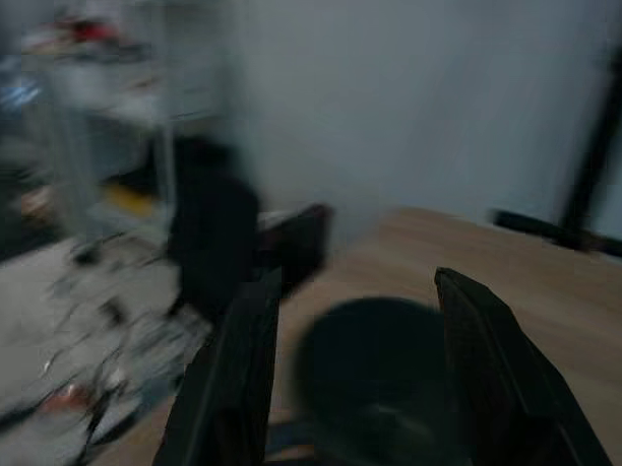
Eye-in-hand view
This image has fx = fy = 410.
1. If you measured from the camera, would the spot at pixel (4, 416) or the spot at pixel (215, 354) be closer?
It's the spot at pixel (215, 354).
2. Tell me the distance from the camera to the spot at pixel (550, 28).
Somewhere near 778 mm.
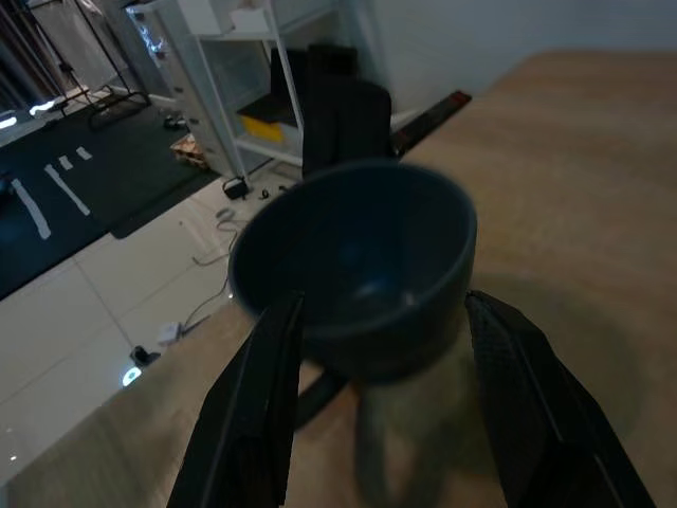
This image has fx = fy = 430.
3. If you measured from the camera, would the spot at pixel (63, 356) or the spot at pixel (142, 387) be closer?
It's the spot at pixel (142, 387).
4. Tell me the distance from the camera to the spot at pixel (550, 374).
Somewhere near 75 mm.
